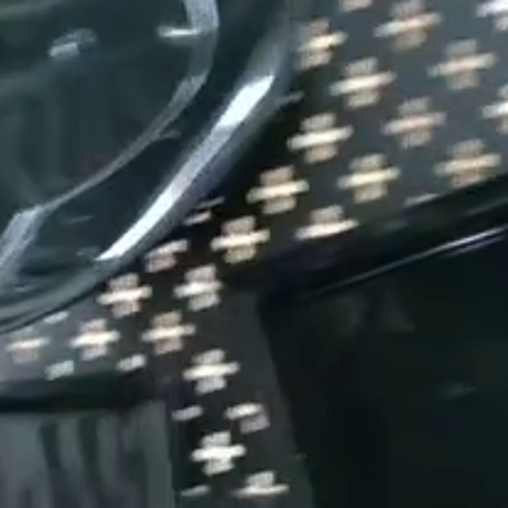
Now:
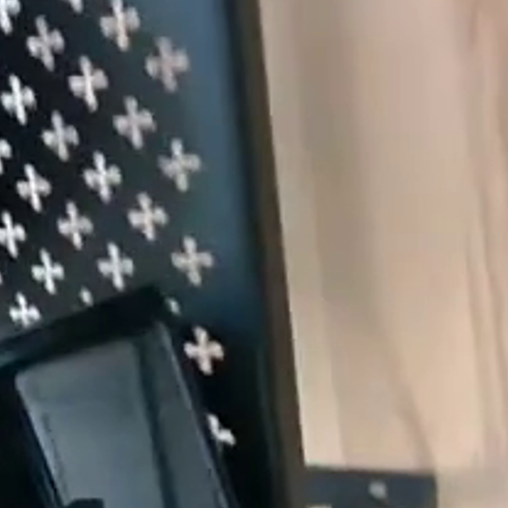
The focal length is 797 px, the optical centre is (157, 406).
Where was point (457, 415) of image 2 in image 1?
out of view
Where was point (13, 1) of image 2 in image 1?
out of view
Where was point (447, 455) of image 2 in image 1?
out of view
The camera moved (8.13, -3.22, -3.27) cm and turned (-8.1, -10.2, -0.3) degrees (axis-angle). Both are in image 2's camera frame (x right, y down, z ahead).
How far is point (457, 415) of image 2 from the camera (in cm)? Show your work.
Same point in image 1: out of view, so can't triangulate
Depth ≈ 25.9 cm
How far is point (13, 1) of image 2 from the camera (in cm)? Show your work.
Same point in image 1: out of view, so can't triangulate
Depth ≈ 14.1 cm
